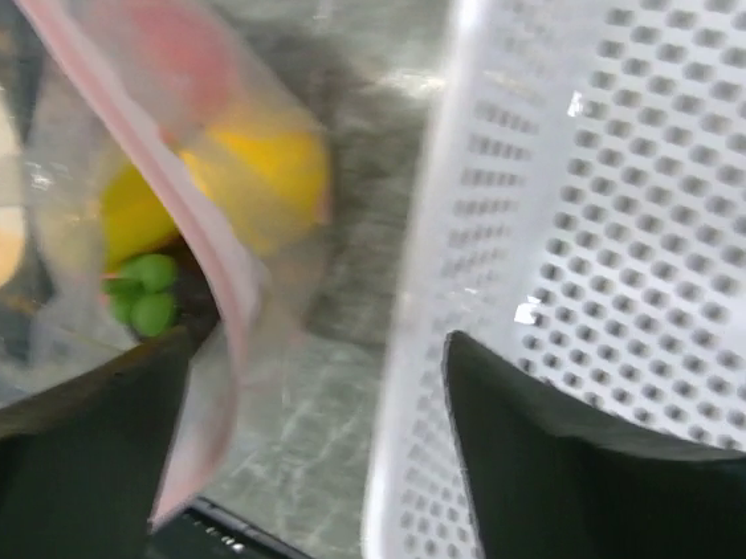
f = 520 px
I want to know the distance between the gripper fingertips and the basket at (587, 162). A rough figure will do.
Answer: about 15 centimeters
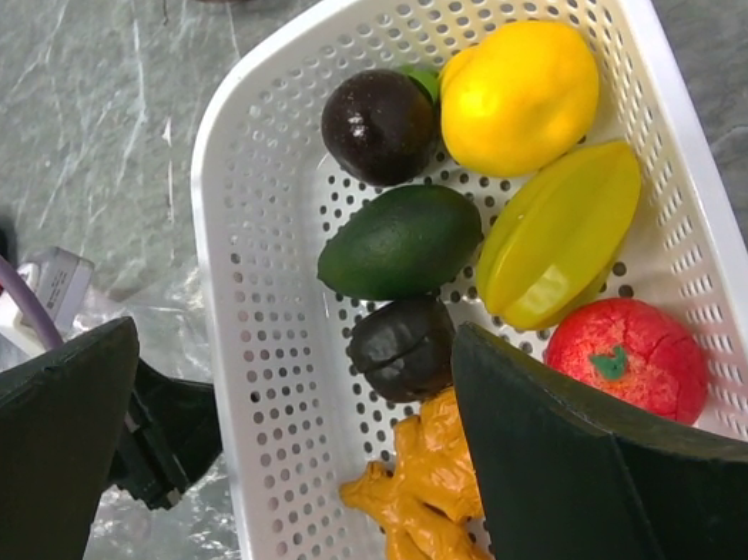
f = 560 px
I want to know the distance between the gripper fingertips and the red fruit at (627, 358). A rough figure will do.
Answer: about 15 centimeters
